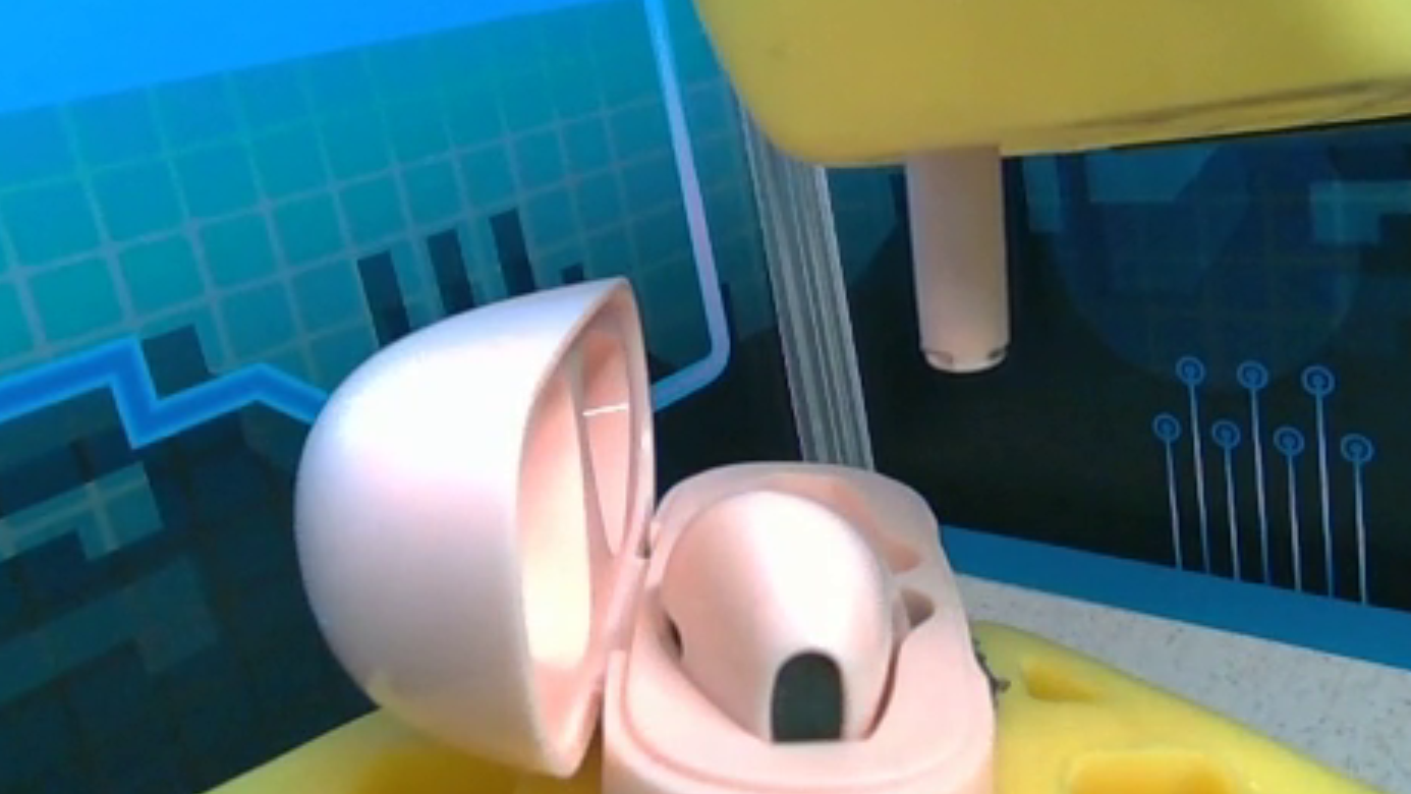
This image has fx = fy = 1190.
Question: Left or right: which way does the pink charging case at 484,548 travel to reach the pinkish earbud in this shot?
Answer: Right

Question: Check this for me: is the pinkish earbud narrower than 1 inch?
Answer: Yes

